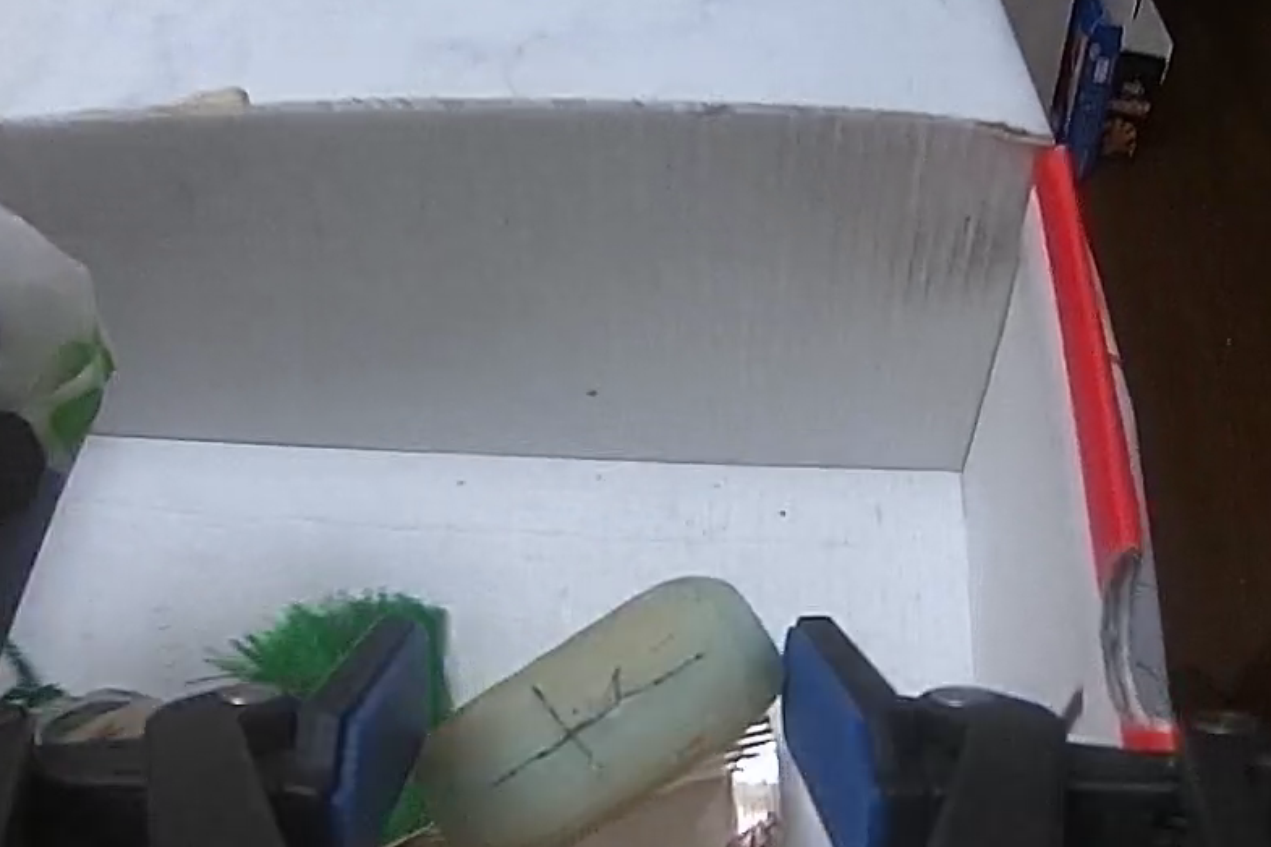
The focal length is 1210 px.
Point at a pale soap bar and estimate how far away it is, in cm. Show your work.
Position in the image: (679, 671)
Opposite edges: (439, 825), (757, 620)
Span in pixels = √((757 - 439)² + (825 - 620)²) = 378 px
Real span ≈ 4.5 cm
Depth = focal length × real span / span in pixels = 1210 × 4.5 / 378 = 14.4 cm
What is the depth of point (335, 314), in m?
0.277
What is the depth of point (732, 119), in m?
0.229
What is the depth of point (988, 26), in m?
0.430
